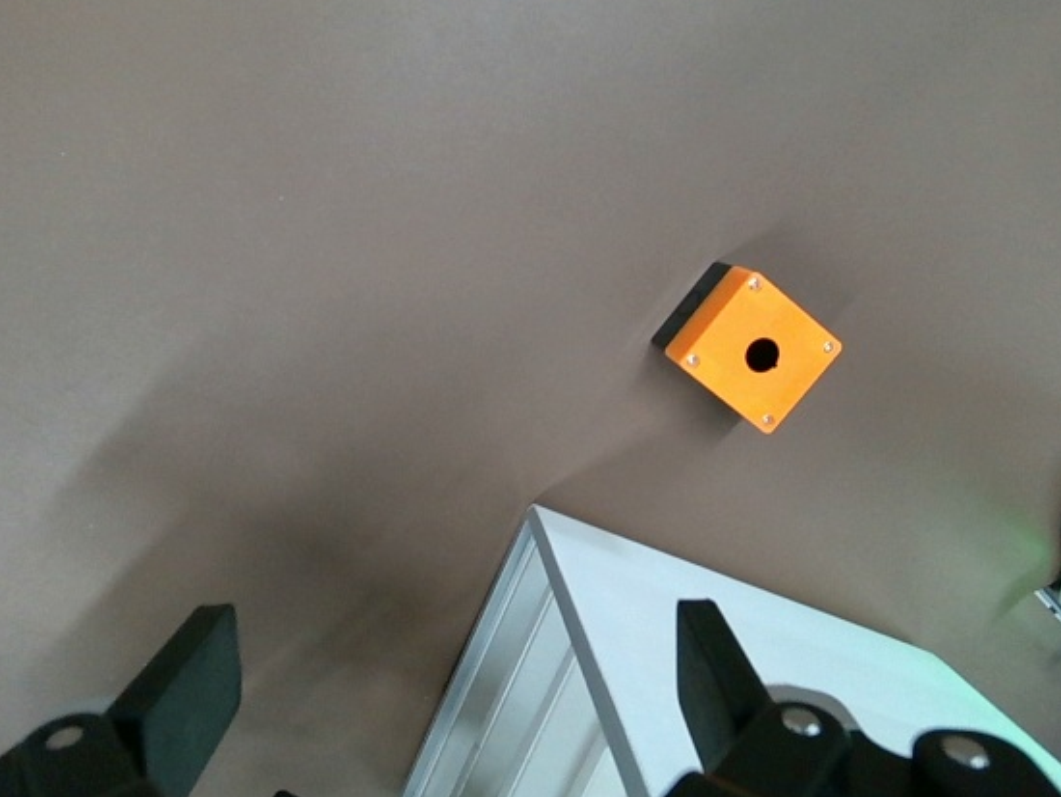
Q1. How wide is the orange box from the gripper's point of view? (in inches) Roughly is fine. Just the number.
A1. 3

